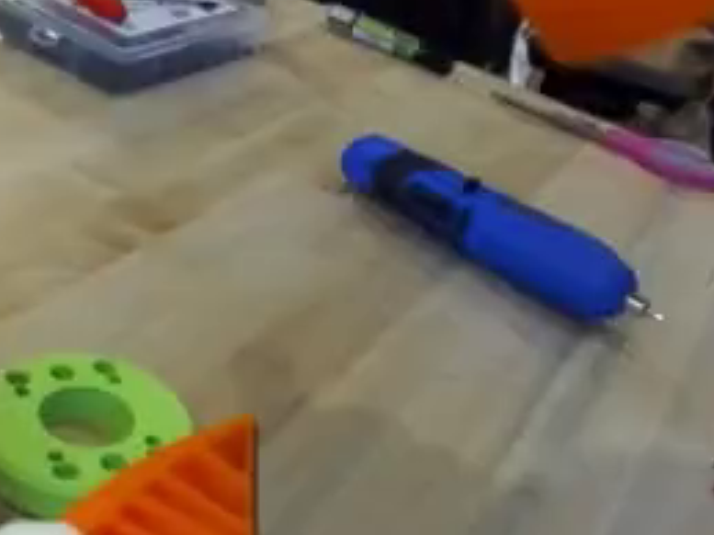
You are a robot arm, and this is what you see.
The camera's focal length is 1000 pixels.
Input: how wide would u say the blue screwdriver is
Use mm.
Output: 44 mm
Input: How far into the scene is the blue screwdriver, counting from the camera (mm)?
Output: 585 mm
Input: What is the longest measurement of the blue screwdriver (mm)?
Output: 224 mm
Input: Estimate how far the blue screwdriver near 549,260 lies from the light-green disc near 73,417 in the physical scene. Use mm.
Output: 310 mm
